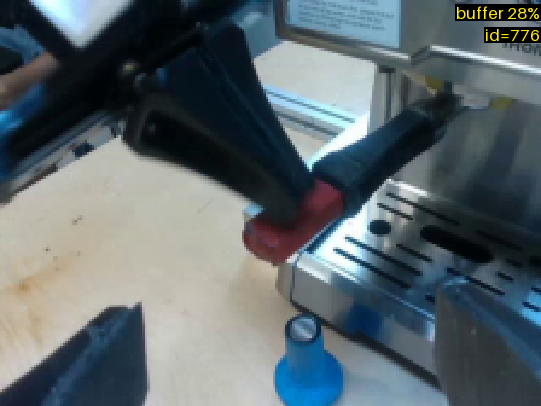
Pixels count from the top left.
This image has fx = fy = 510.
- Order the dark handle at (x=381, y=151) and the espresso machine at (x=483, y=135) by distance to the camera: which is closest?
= dark handle
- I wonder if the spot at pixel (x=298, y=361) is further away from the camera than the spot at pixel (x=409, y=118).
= Yes.
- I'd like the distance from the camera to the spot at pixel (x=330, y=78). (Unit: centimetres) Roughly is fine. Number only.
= 73
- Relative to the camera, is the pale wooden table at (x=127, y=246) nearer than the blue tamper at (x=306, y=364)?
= No.
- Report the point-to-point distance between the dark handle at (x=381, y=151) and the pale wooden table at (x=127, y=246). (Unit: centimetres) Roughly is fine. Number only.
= 34
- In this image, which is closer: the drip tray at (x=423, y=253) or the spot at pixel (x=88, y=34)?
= spot at pixel (x=88, y=34)
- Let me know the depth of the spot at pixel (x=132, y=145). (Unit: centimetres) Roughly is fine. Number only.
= 23
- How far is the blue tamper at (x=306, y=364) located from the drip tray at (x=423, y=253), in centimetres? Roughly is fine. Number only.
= 12
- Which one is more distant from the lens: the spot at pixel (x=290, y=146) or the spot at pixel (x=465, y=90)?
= spot at pixel (x=465, y=90)
